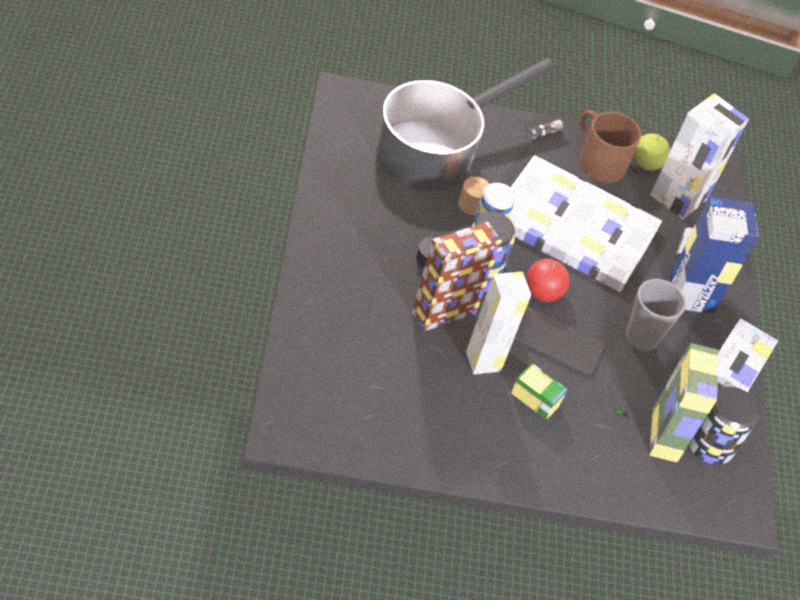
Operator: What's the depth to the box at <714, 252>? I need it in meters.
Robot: 2.07
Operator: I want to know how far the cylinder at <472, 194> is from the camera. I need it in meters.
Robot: 2.20
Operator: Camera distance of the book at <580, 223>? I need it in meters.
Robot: 2.23
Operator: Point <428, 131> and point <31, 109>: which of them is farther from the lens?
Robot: point <31, 109>
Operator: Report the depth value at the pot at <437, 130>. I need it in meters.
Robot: 2.34
